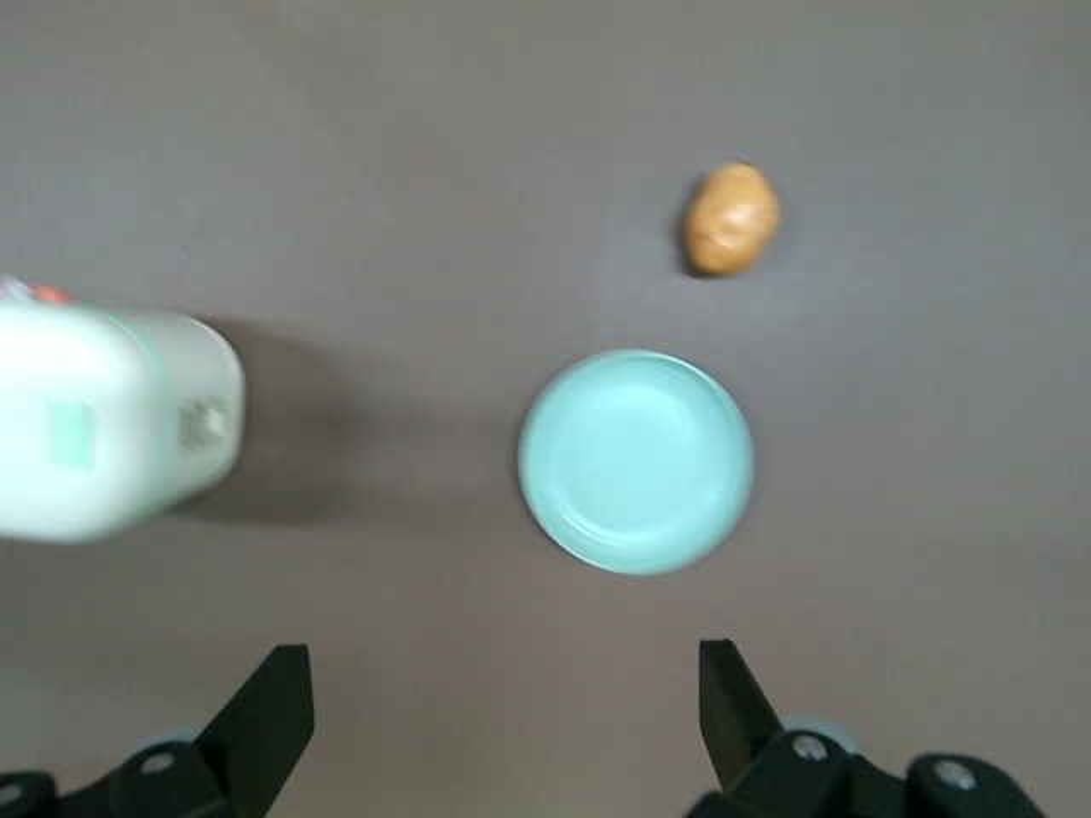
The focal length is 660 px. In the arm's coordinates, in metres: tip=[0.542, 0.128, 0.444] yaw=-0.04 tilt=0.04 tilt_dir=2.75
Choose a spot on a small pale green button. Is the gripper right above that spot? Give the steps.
Small pale green button: pixel (70, 416)
Where the gripper would land: (562, 414)
Offset right in the image ≈ -0.312 m
Offset up in the image ≈ 0.023 m
Image right, in the arm's axes = (cos(yaw), sin(yaw)) = (cos(-0.04), sin(-0.04)) = (0.999, -0.040)
Image up, in the arm's axes = (-sin(yaw), cos(yaw)) = (0.040, 0.999)
Move = offset right × image right + offset up × image up = -0.312 × (0.999, -0.040) + 0.023 × (0.040, 0.999) = (-0.311, 0.035) m
Goal = tip + move = (0.542, 0.128) + (-0.311, 0.035) = (0.231, 0.163) m
Distance to move = √((-0.311)² + 0.035²) = 0.313 m
Lined up (within 0.02 m)? 0.313 ≥ 0.02, so no
